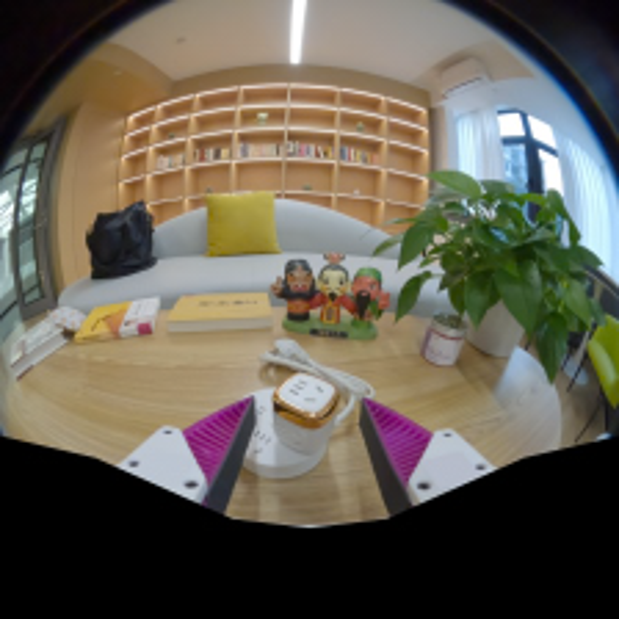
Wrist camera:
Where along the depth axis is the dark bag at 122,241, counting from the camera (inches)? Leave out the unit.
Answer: 31.5
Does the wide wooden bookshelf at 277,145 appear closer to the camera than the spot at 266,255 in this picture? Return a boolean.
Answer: False
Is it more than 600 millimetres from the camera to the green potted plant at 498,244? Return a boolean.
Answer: False
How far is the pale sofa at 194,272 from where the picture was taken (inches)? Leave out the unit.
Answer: 36.2
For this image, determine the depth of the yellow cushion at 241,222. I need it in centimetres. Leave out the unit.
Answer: 119.6
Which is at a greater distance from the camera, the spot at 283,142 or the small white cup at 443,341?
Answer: spot at 283,142
